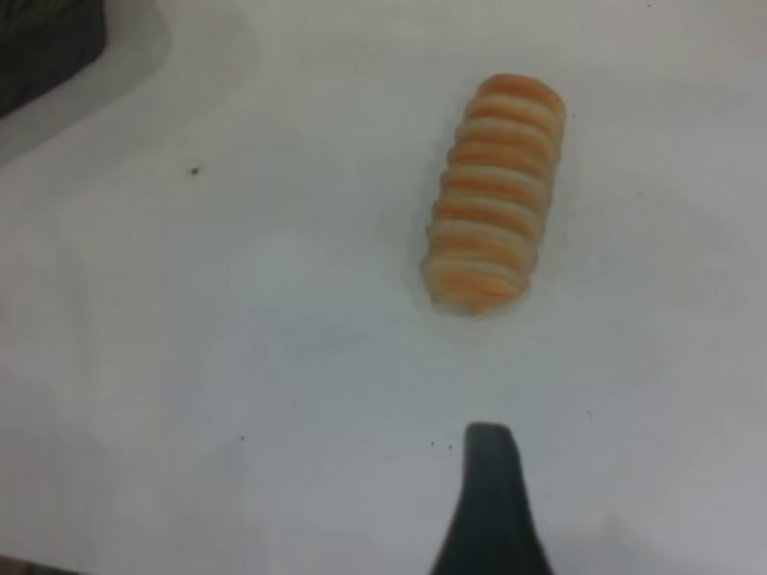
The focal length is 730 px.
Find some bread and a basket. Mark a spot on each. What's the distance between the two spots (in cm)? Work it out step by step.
Bread: pixel (494, 193), depth ≈ 40.3 cm
Basket: pixel (48, 49), depth ≈ 46.7 cm
Gap across the image ≈ 29.1 cm
Depth gap = 46.7 - 40.3 = 6.4 cm
Straight-line distance = sqrt(gap across the image^2 + depth gap^2) = sqrt(29.1^2 + 6.4^2) = 29.8 cm
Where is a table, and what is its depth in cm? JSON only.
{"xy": [241, 361], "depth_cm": 42.9}
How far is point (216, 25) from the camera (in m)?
0.509
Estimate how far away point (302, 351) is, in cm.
42.8
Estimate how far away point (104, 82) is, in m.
0.502
